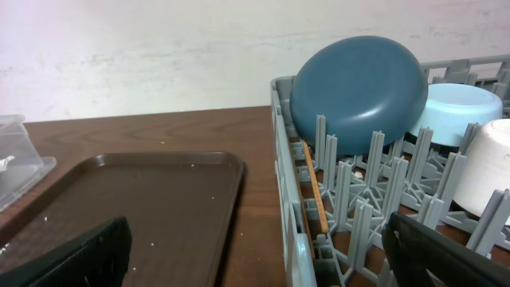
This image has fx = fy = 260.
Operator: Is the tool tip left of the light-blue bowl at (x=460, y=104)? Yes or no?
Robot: Yes.
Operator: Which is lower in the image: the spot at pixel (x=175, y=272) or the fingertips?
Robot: The spot at pixel (x=175, y=272) is lower in the image.
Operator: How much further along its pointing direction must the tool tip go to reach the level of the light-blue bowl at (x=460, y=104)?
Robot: The approach-axis offset between the TCP and the light-blue bowl at (x=460, y=104) is 23.7 cm.
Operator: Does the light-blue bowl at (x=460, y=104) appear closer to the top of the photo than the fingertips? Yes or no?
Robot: Yes.
